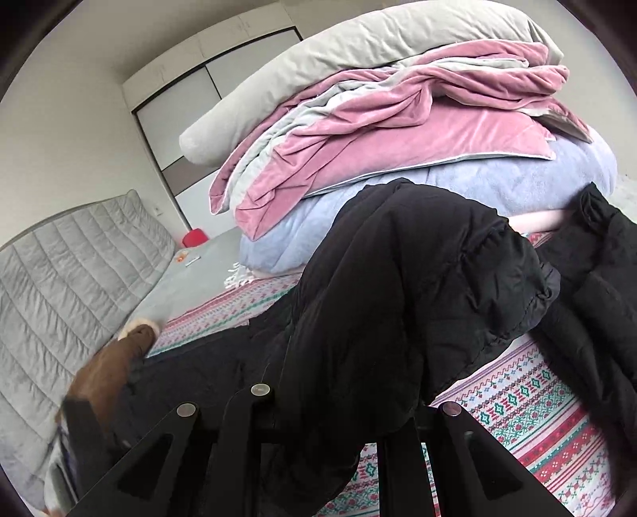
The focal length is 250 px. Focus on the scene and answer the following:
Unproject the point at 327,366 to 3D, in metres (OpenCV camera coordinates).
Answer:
(0.002, 0.029, 0.076)

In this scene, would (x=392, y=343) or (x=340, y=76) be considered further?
(x=340, y=76)

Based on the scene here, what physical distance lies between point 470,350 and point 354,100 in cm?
39.7

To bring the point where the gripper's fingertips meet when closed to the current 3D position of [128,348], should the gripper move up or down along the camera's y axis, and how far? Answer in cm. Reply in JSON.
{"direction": "down", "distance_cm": 16.0}

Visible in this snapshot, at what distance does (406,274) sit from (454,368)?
1.38 inches

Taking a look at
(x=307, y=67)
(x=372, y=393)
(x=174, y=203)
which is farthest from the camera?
(x=174, y=203)

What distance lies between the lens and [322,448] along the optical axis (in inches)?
2.78

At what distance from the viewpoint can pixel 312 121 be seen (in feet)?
1.193

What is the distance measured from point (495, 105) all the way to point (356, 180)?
0.307 m

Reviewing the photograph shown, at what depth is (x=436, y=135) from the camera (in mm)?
318

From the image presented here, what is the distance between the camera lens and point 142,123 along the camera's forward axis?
154.4 centimetres

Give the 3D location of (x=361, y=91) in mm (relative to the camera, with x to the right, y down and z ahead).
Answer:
(69, -308, 316)

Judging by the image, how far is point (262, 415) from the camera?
74 millimetres

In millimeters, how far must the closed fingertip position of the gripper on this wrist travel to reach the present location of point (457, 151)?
374

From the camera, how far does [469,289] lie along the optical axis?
6.9 centimetres

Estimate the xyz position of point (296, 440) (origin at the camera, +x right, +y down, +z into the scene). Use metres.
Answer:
(-0.008, 0.056, 0.071)

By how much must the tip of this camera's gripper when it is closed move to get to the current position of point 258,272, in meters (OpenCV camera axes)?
(-0.155, -0.051, 0.473)

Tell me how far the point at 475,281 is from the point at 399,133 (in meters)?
0.372

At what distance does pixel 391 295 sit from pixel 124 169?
211.6cm

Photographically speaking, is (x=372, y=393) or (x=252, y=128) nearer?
(x=372, y=393)

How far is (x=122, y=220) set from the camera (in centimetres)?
106.5

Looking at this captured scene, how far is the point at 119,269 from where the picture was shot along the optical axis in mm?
908

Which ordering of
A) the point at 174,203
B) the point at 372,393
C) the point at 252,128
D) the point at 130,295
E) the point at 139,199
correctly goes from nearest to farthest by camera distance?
the point at 372,393
the point at 252,128
the point at 130,295
the point at 139,199
the point at 174,203

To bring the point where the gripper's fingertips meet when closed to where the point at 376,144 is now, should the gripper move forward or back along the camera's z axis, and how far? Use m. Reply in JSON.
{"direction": "forward", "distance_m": 0.232}

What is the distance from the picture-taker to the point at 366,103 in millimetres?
315

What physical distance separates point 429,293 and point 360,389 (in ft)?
0.121

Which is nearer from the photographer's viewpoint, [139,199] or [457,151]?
[457,151]
